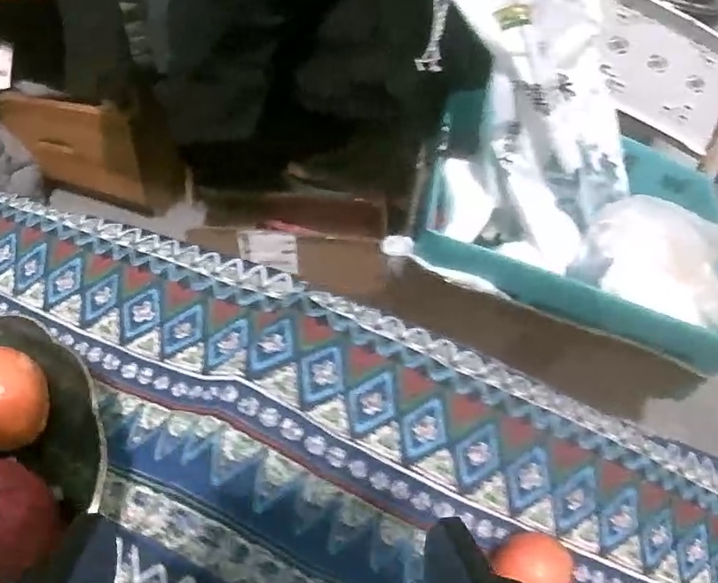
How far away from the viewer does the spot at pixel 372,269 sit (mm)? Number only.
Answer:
715
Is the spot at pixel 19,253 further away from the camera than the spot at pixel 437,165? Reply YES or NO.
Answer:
NO
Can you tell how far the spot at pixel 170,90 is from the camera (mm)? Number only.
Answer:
522
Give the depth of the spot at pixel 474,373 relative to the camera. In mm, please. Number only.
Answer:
336
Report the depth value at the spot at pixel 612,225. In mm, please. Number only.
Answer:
486
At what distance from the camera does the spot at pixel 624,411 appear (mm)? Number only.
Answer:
562
